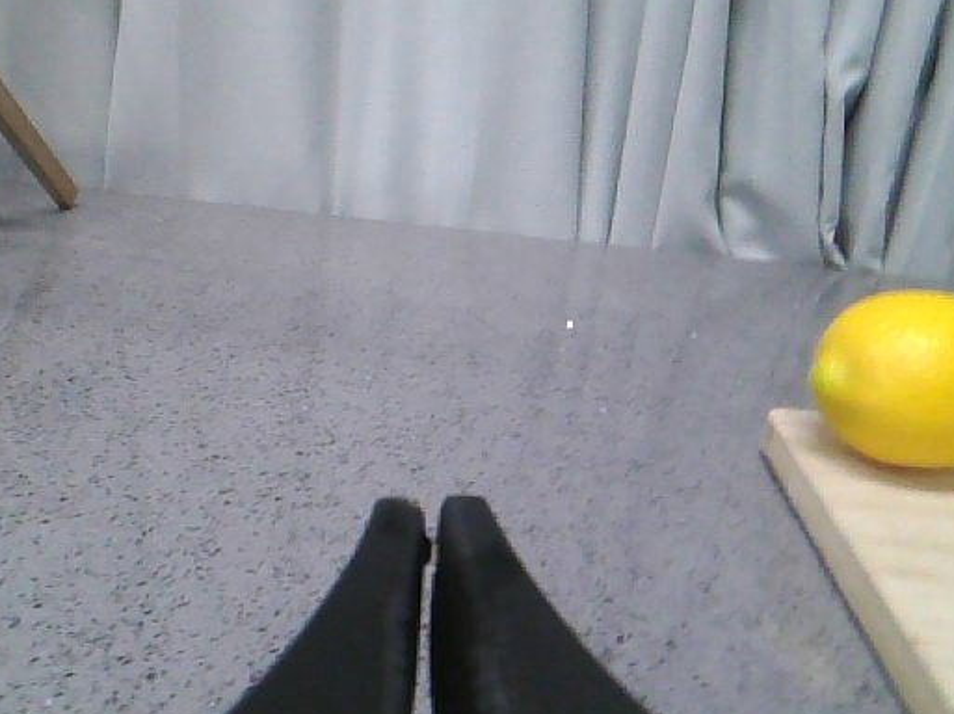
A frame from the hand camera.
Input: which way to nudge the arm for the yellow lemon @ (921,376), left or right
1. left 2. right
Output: 2
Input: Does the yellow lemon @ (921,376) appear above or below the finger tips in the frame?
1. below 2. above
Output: 2
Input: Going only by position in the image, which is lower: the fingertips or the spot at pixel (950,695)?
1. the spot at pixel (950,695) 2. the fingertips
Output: 1
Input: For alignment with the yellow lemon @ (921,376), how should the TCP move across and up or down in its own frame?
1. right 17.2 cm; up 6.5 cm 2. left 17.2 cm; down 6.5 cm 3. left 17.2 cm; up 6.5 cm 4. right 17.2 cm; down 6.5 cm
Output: 4
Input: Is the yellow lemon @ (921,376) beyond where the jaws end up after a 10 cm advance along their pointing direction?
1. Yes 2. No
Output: 1
